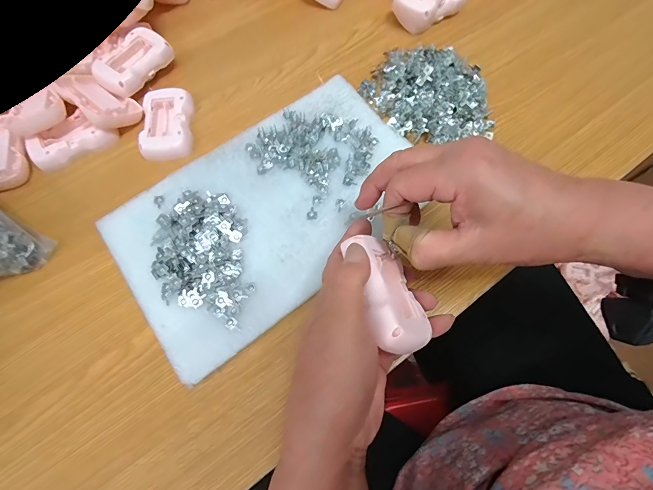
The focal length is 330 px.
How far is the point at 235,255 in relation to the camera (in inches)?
11.95

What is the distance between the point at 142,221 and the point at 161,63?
0.654ft

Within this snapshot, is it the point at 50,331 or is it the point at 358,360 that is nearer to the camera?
the point at 358,360

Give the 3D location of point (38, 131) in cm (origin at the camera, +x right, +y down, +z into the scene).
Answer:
(-30.6, -12.0, 34.8)

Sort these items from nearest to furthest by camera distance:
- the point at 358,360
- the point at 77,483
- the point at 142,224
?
the point at 358,360, the point at 77,483, the point at 142,224

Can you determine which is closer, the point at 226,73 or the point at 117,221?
the point at 117,221

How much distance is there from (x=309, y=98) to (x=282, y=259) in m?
0.196

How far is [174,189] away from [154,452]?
0.232 m

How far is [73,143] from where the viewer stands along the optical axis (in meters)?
0.349

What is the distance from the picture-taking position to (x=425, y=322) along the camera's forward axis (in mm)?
228

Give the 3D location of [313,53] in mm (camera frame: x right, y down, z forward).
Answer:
(-16, -244, 420)

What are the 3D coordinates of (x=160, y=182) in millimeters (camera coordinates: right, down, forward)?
(-171, -64, 337)

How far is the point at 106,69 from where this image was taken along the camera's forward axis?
36.5 cm

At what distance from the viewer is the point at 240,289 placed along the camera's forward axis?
0.292 meters

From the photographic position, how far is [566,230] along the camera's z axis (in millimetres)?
185

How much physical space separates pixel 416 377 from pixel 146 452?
50.7 centimetres

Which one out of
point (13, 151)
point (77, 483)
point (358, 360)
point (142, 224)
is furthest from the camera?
point (13, 151)

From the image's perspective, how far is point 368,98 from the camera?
38.6 centimetres

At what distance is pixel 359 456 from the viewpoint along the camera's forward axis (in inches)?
7.50

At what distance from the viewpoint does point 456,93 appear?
0.366 m

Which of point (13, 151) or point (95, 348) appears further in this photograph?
point (13, 151)

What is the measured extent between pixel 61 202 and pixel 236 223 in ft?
0.602
